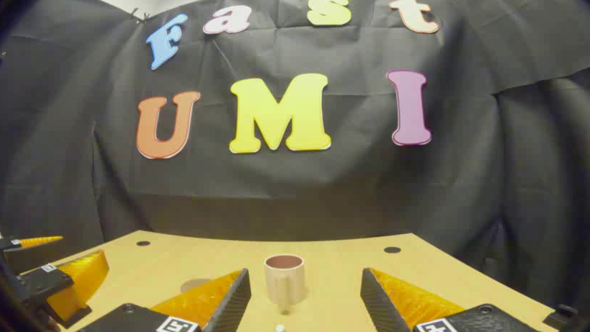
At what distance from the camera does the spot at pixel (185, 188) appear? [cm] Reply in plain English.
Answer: About 78.0 centimetres.
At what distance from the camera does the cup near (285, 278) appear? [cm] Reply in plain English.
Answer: About 34.8 centimetres.
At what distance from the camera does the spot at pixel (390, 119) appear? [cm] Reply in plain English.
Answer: About 71.7 centimetres.
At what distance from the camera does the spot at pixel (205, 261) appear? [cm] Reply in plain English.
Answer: About 56.9 centimetres.
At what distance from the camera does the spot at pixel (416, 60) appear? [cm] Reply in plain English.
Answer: About 71.1 centimetres.
